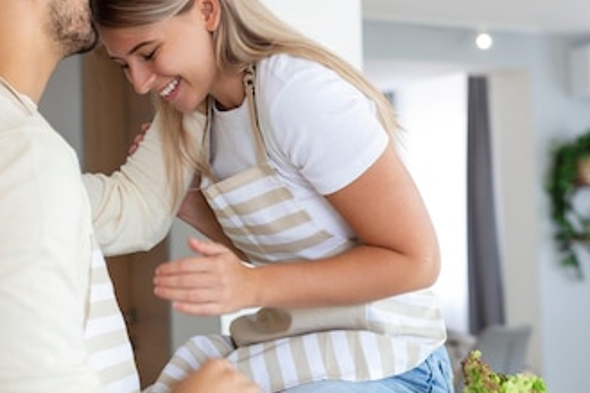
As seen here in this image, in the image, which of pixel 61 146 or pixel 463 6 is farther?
pixel 463 6

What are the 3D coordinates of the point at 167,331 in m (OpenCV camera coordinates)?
(-0.39, 0.41, 3.46)

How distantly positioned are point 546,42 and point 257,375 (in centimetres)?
641

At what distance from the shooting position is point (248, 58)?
5.41 feet

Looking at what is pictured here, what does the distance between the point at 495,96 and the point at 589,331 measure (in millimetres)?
1729

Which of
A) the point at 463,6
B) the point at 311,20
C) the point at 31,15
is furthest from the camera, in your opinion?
the point at 463,6

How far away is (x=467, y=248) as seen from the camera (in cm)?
882

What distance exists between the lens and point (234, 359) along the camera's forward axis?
1.66m

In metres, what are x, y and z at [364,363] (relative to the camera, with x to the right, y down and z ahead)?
(0.10, 0.24, 1.61)

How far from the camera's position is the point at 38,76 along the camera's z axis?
1.44 meters

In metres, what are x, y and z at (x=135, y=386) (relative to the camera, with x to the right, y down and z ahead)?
(-0.20, 0.24, 1.46)

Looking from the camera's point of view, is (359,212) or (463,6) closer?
(359,212)

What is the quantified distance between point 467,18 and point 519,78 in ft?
2.75

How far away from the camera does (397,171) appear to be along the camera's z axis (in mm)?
1522

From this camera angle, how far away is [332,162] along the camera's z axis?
1.51 meters

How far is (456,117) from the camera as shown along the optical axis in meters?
8.94

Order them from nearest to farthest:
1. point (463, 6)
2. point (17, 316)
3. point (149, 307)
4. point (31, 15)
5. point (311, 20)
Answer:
point (17, 316)
point (31, 15)
point (311, 20)
point (149, 307)
point (463, 6)

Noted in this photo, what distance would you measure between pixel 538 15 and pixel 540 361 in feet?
7.45

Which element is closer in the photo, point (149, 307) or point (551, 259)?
point (149, 307)

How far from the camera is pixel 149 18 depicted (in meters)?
1.64

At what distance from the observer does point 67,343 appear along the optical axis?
1165 millimetres

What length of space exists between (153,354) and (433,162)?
5.74 m

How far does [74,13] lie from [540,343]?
21.4ft
